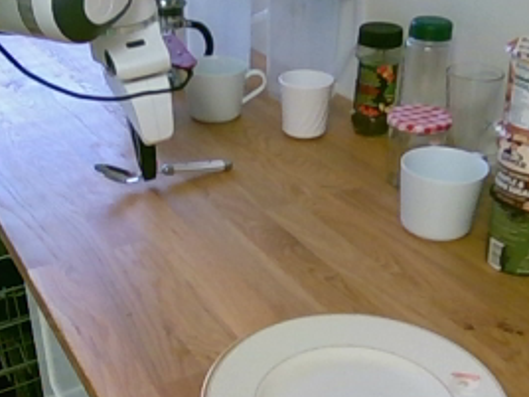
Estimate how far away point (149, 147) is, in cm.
97.6
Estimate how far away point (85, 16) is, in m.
0.760
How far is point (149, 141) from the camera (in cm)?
87.8
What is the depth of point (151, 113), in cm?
85.9
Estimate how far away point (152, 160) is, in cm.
99.5
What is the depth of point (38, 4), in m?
0.752
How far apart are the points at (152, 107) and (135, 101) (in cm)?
2.1
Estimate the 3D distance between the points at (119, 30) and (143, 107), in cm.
8.9
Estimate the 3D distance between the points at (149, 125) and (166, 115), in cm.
2.3
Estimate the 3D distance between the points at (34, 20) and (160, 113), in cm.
16.9
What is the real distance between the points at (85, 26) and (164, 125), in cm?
14.9
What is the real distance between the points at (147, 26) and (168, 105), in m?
0.092
